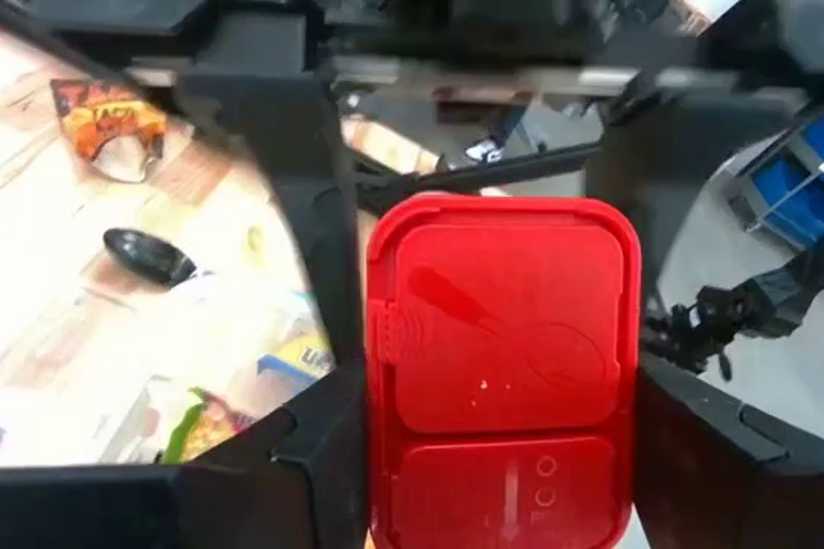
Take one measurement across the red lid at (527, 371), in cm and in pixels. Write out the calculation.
Actual span ≈ 4.8 cm
Opposite edges: (366, 371), (637, 371)
Span in the image = 637 − 366 = 271 px
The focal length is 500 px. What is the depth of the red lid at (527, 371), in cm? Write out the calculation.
Depth = focal length × actual span ÷ span in the image = 500 × 4.8 ÷ 271 = 8.9 cm
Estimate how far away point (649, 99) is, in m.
0.121
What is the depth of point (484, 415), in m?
0.086
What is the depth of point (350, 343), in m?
0.117
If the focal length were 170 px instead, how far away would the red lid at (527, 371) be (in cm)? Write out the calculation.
Depth = focal length × actual span ÷ span in the image = 170 × 4.8 ÷ 271 = 3.0 cm
